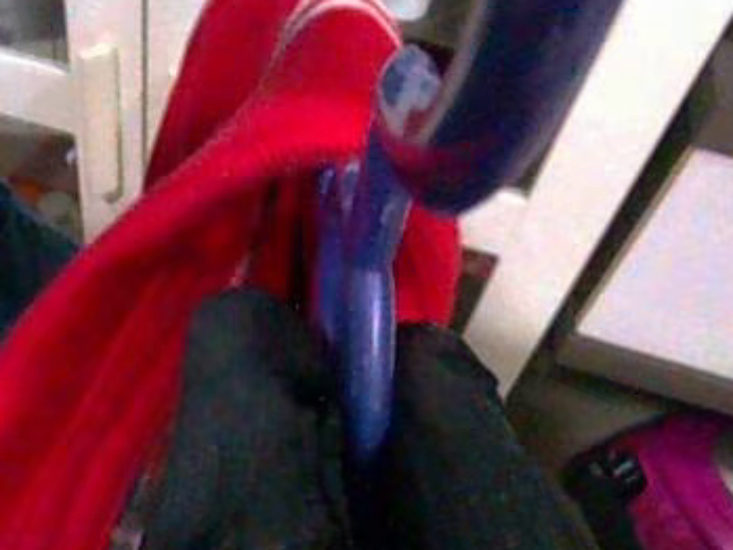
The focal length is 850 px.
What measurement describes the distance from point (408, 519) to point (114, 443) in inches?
2.13

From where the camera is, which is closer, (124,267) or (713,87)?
(124,267)

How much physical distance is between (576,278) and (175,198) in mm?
663

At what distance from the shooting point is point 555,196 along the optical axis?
0.668 metres

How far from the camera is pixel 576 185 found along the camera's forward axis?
65.8 cm

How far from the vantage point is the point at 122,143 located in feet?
2.292

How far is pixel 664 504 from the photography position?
89.4cm

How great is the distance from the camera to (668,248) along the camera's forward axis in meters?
0.675

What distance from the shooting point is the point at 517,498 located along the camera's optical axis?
0.065 m

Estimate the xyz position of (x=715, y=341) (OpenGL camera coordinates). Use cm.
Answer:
(28.2, -5.4, -73.2)

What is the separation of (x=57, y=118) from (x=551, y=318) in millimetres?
459

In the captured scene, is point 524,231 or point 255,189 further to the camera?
point 524,231

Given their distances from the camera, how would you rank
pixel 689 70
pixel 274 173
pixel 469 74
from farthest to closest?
1. pixel 689 70
2. pixel 274 173
3. pixel 469 74

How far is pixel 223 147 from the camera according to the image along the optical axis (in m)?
0.098

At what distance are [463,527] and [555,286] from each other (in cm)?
69.2

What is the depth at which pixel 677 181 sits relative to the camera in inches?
24.82

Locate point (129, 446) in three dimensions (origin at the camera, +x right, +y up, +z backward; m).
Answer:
(-0.030, -0.022, -0.107)
